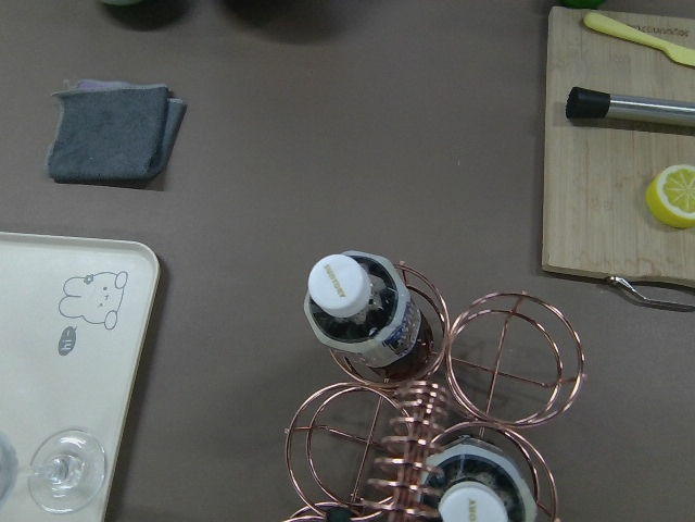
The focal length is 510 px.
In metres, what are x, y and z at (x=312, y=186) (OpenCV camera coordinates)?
(-0.038, -0.082, 0.536)

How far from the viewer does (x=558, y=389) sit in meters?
0.45

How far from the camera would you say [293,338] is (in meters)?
0.48

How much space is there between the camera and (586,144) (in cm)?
53.2

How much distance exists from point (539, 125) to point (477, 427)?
1.075 ft

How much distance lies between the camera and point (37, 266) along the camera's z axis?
20.25 inches

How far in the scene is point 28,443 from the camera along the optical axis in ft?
1.49

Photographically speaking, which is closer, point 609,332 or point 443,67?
point 609,332

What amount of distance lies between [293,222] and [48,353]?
0.877ft

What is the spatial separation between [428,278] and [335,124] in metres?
0.20

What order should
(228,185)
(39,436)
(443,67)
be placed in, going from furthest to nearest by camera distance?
1. (443,67)
2. (228,185)
3. (39,436)

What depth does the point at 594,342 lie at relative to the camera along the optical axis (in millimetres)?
468

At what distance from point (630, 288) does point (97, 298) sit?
20.38 inches

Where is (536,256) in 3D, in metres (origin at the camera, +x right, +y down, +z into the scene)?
(0.186, -0.008, 0.499)

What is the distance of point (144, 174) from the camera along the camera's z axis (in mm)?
527

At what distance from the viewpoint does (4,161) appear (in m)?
0.56

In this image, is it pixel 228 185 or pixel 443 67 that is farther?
pixel 443 67

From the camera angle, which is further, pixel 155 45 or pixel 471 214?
pixel 155 45

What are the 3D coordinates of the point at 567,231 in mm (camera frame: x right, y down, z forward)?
(216, -32, 497)

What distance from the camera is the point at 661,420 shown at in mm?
442

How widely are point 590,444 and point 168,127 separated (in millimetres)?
529

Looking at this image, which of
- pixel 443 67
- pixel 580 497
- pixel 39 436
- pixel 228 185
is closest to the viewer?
pixel 580 497

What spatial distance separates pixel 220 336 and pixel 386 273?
22.1 centimetres
